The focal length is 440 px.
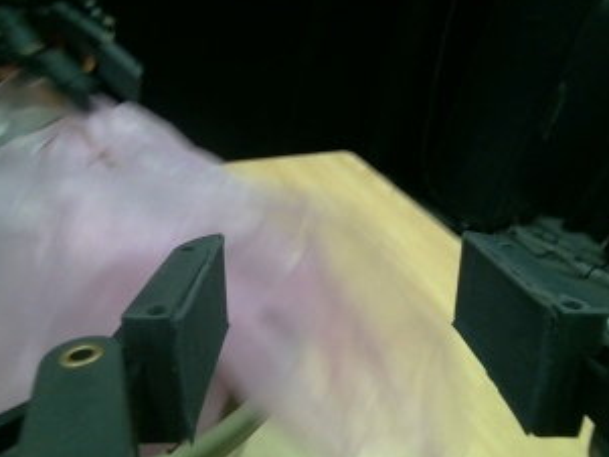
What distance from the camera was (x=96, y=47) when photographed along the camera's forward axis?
305mm

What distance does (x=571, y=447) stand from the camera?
1.356 ft

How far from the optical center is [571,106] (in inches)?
66.12

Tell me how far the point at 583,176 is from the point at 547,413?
8.011 feet

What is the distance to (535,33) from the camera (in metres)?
1.47

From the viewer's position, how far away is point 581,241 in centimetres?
209.6

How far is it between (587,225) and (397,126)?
3.790 ft

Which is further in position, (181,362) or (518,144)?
(518,144)

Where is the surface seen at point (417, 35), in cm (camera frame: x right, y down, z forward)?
(40.7, -69.4, 157.8)

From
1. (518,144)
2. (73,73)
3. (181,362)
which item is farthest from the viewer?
(518,144)

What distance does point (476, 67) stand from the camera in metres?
1.60

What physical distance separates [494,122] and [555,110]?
223mm

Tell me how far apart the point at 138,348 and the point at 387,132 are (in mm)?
1808

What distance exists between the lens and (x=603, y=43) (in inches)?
60.91

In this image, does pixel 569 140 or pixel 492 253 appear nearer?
pixel 492 253

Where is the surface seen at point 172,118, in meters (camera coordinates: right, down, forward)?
(-0.418, -0.350, 1.401)

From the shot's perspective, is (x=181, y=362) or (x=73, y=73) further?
(x=73, y=73)

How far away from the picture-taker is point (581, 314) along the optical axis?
0.07m

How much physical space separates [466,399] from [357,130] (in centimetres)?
154.7

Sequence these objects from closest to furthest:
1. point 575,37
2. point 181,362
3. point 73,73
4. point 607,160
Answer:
point 181,362 < point 73,73 < point 575,37 < point 607,160

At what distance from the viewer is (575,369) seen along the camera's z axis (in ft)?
0.23

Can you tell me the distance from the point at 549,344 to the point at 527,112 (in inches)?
69.02

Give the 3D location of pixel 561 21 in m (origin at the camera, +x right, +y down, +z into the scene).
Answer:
(0.841, -0.679, 1.430)
